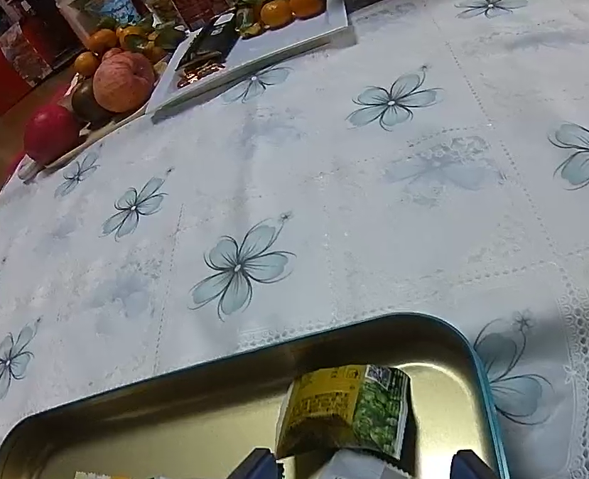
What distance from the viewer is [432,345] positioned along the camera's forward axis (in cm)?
23.2

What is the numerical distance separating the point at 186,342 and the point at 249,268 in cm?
6.2

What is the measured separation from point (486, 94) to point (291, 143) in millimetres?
159

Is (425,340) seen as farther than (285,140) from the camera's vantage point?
No

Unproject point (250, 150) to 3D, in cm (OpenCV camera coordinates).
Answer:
(-3.9, -7.7, 45.3)

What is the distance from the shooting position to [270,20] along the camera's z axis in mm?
627

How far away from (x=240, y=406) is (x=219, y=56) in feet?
1.579

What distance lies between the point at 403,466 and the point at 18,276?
46.8 centimetres

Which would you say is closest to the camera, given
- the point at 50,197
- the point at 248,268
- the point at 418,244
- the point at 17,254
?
the point at 418,244

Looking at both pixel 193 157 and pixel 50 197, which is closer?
pixel 193 157

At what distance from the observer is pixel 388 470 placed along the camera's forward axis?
7.90 inches

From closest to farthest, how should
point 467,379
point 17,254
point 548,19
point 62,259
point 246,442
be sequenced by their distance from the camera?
point 467,379, point 246,442, point 548,19, point 62,259, point 17,254

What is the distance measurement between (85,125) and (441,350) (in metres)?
0.647

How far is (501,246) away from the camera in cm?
27.4

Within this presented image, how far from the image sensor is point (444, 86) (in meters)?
0.400

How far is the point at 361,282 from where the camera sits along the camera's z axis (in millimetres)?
300

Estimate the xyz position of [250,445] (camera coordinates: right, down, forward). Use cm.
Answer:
(-2.4, 10.2, 25.3)

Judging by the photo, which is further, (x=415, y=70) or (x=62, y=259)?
(x=62, y=259)

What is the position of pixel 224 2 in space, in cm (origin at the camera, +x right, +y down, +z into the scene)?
(-11.1, -35.6, 73.4)

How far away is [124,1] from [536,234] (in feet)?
8.499

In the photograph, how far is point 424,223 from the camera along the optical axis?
0.310 meters

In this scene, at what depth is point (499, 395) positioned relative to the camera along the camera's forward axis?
23.4cm

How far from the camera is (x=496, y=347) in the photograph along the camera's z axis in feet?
0.797
